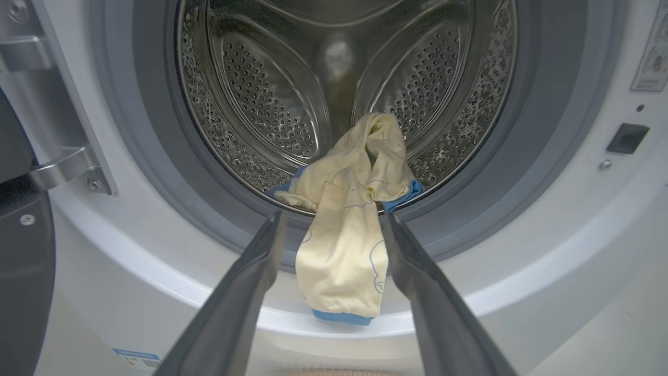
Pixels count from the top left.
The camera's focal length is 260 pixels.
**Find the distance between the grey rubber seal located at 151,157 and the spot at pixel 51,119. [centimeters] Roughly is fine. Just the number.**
7

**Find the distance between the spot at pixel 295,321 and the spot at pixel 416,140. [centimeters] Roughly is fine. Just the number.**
42

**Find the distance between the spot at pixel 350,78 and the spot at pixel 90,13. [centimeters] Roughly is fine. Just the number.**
39

